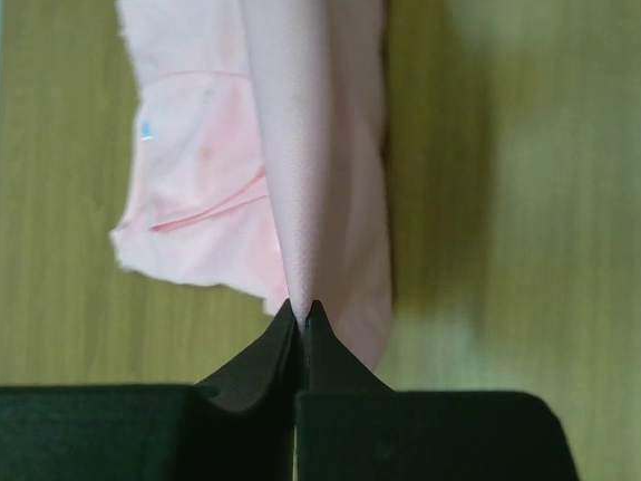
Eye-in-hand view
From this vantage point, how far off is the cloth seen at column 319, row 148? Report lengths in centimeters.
13.8 cm
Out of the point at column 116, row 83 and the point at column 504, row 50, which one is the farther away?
the point at column 116, row 83
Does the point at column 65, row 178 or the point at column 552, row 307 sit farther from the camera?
the point at column 65, row 178
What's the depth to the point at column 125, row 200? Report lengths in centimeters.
39.7 cm
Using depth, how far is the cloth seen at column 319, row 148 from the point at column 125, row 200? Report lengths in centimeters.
31.4 cm
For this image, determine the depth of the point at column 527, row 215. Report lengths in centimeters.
22.3 cm
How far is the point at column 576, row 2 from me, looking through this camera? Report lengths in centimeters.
21.5 cm
